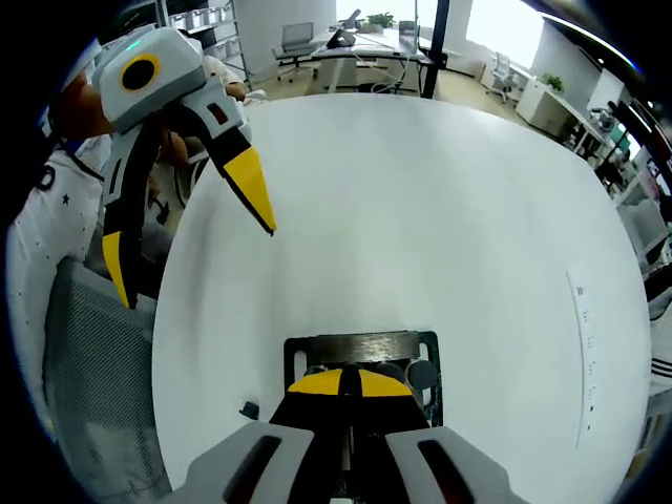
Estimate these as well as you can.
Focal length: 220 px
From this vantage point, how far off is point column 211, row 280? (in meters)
I'd say 0.216 meters.
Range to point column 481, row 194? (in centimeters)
Somewhere near 26.3 centimeters.
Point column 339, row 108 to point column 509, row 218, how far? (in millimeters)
roughly 364 millimeters
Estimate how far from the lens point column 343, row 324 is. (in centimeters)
Depth: 19.6 centimeters.
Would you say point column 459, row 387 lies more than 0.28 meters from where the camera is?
no
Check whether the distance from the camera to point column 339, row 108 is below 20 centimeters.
no
